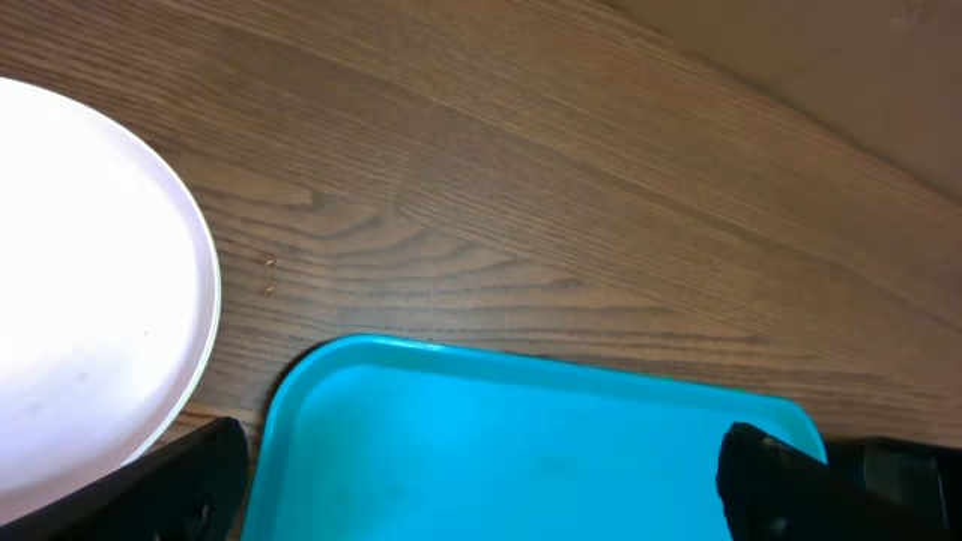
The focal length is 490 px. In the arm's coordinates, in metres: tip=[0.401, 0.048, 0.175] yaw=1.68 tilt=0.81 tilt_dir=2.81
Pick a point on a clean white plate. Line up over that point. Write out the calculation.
Clean white plate: pixel (90, 331)
Spot straight below the gripper: (338, 416)
Error right in the image ≈ -0.112 m
Error up in the image ≈ 0.036 m
Image right, in the arm's axes = (cos(yaw), sin(yaw)) = (cos(1.68), sin(1.68)) = (-0.109, 0.994)
Image up, in the arm's axes = (-sin(yaw), cos(yaw)) = (-0.994, -0.109)
Move = error right × image right + error up × image up = -0.112 × (-0.109, 0.994) + 0.036 × (-0.994, -0.109) = (-0.024, -0.115) m
New position = tip + move = (0.401, 0.048) + (-0.024, -0.115) = (0.377, -0.067) m
Distance to move = √((-0.024)² + (-0.115)²) = 0.117 m
Lined up to begin with (within 0.02 m)? 0.117 ≥ 0.02, so no
